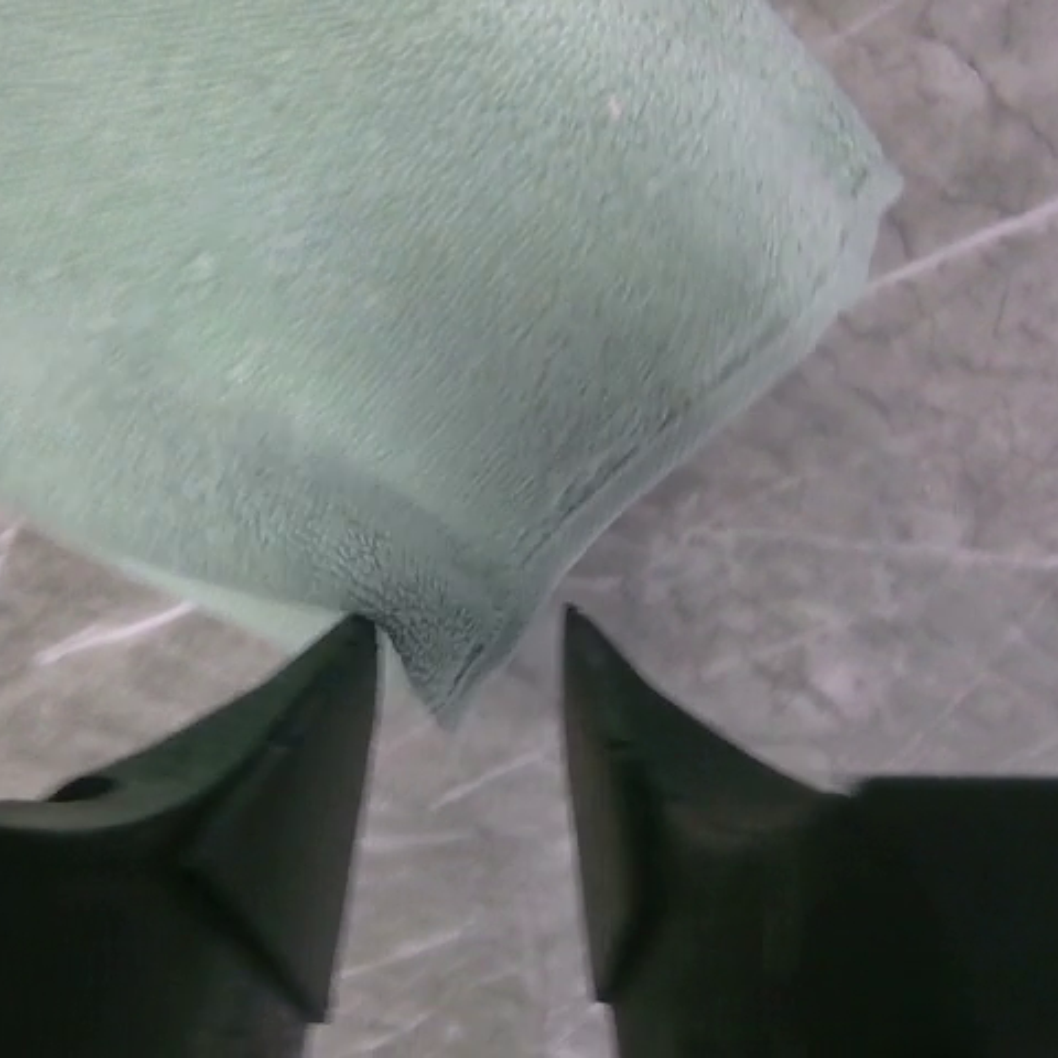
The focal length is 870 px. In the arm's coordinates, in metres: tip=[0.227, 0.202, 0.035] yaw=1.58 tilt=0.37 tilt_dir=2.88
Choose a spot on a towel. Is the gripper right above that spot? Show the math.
Towel: at (320, 309)
Where the gripper would land: (462, 594)
Gap right in the picture ≈ -0.021 m
Gap up in the picture ≈ 0.053 m
Picture right, in the arm's axes = (cos(yaw), sin(yaw)) = (cos(1.58), sin(1.58)) = (-0.009, 1.000)
Picture up, in the arm's axes = (-sin(yaw), cos(yaw)) = (-1.000, -0.009)
Move = gap right × picture right + gap up × picture up = -0.021 × (-0.009, 1.000) + 0.053 × (-1.000, -0.009) = (-0.053, -0.021) m
Goal = tip + move = (0.227, 0.202) + (-0.053, -0.021) = (0.174, 0.181) m
Length of the move = √((-0.053)² + (-0.021)²) = 0.057 m
Lined up (within 0.02 m)? 0.057 ≥ 0.02, so no
